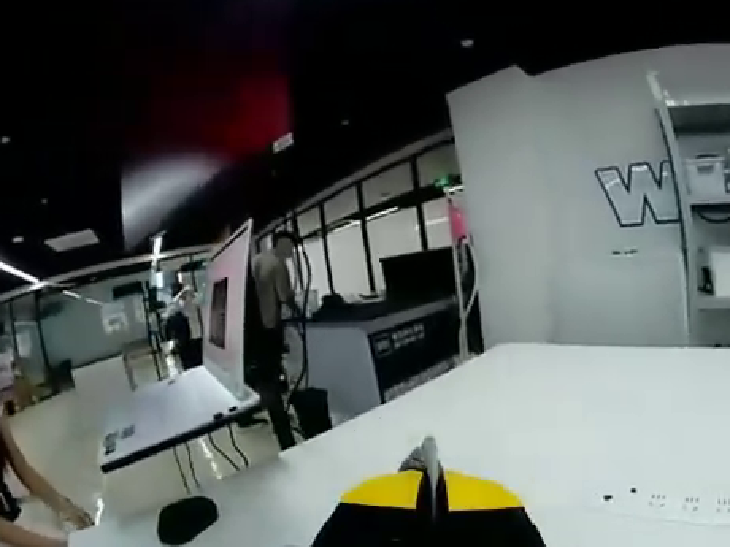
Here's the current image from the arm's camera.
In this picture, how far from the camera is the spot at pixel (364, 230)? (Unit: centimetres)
440.3 centimetres
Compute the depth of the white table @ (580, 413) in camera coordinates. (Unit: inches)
16.5 inches
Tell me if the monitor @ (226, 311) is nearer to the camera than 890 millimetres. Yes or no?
yes
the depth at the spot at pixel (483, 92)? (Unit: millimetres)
2396 millimetres
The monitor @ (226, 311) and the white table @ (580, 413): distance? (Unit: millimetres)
597 millimetres
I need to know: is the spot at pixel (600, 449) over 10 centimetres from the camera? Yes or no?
yes
